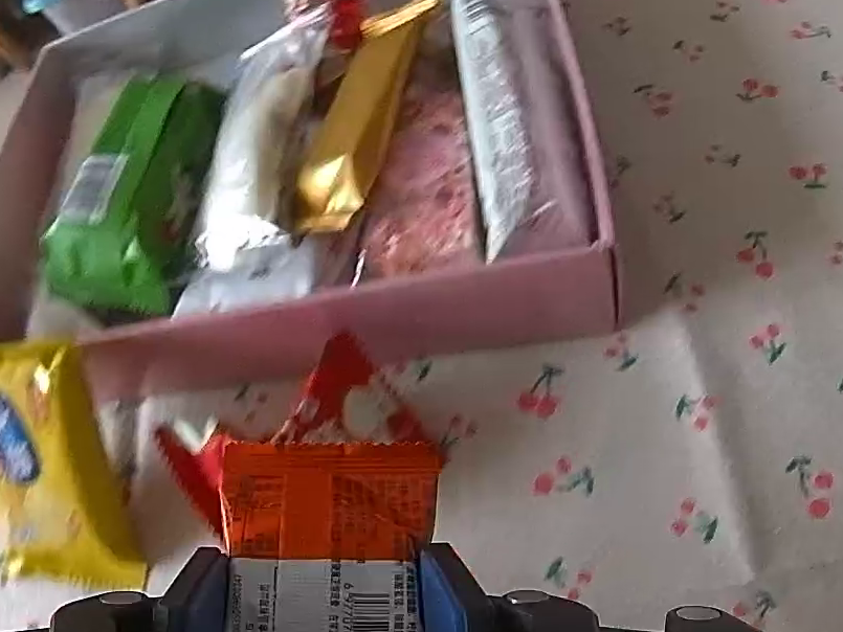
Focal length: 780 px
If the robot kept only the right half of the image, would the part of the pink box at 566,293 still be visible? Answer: yes
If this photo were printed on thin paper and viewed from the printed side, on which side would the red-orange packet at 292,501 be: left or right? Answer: left
